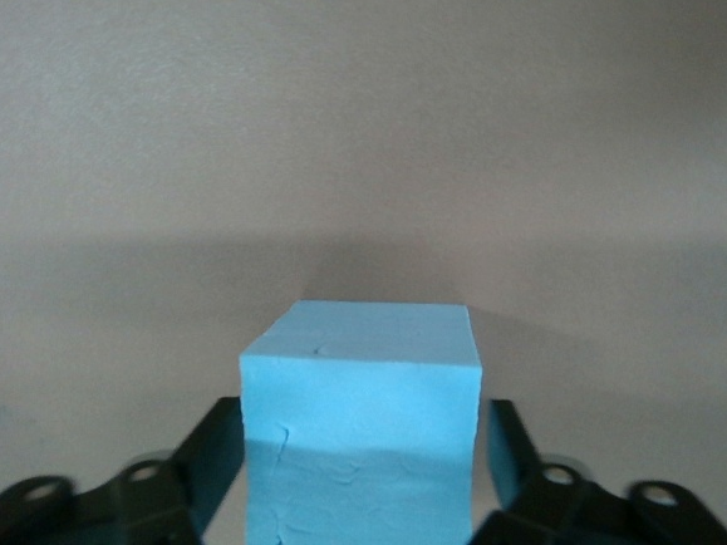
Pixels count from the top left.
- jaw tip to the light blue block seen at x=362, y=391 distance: 5.3 centimetres
